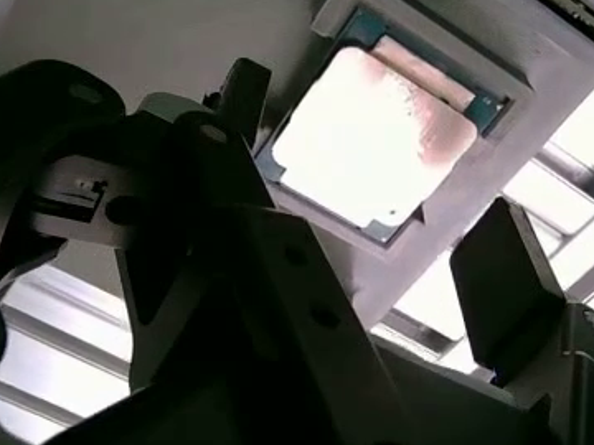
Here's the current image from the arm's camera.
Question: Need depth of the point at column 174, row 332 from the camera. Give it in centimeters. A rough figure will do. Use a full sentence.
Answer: Seen from the camera, the point at column 174, row 332 lies at a depth of 10 centimeters.

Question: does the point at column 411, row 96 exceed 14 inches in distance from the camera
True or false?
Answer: False.

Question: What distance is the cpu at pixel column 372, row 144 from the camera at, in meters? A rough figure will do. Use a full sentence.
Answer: Relative to the camera, the cpu at pixel column 372, row 144 sits at a depth of 0.17 meters.

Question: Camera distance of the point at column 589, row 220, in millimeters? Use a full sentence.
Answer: Relative to the camera, the point at column 589, row 220 sits at a depth of 203 millimeters.

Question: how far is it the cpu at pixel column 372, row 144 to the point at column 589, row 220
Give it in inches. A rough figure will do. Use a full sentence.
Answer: The direct distance between the cpu at pixel column 372, row 144 and the point at column 589, row 220 works out to 3 inches.

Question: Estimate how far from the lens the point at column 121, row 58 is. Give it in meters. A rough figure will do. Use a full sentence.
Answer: The point at column 121, row 58 appears at a camera distance of 0.18 meters.

